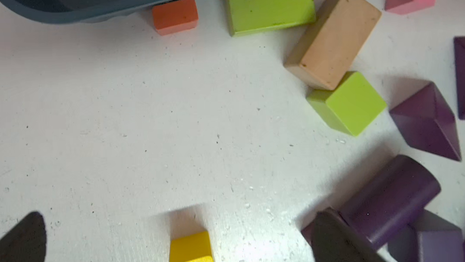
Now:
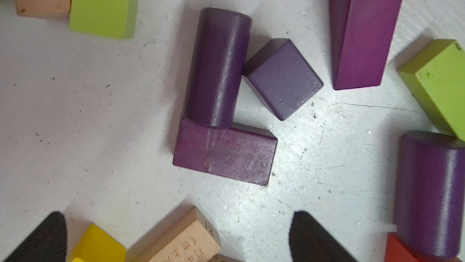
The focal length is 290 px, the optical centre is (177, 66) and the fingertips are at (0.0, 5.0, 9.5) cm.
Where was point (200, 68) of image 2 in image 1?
[383, 196]
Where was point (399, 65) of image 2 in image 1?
out of view
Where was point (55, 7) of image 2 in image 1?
[326, 80]
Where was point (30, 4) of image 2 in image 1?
[311, 65]
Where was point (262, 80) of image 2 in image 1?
[426, 243]
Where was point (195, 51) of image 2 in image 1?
[381, 177]
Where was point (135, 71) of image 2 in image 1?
[316, 151]
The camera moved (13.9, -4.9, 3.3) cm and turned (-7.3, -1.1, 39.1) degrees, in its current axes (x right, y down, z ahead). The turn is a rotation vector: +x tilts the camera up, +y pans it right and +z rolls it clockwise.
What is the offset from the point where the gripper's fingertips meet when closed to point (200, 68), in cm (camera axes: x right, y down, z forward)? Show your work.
In image 1: (383, 196)
Lens distortion: small
With the camera's turn undone = (383, 196) rotated by (7.3, 1.1, -39.1) degrees = (412, 1)
Shift in x = 412 - 200 = 212 px
Pixels from centre = 412 - 177 = 235 px
Depth = (focal length · move right - pixels from centre · move ahead) / shift = (290 · 13.9 - 235 · 3.3) / 212 = (4031 - 775.5) / 212 = 3255.5 / 212 = 15.4 cm
Right of the camera = (x - centre x) · depth / focal length = (200 - 177) · 15.4 / 290 = 1.2 cm
Down from the camera = (y - centre y) · depth / focal length = (68 - 66) · 15.4 / 290 = 0.1 cm
Offset = (right, down, depth) - fingertips = (1.2, 0.1, 15.4) - (0.0, 5.0, 9.5) = (1.2, -4.9, 5.9) cm
Would the fingertips close on that exact spot? no
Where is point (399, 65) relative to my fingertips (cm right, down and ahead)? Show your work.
In image 1: out of view, so can't triangulate
Depth by eye ≈ 17.9 cm
Right of the camera = (x - centre x) · depth / focal length = (399 - 177) · 17.9 / 290 = 13.7 cm
Down from the camera = (y - centre y) · depth / focal length = (65 - 66) · 17.9 / 290 = -0.1 cm
Offset = (right, down, depth) - fingertips = (13.7, -0.1, 17.9) - (0.0, 5.0, 9.5) = (13.7, -5.1, 8.4) cm
Would the fingertips close on that exact spot? no
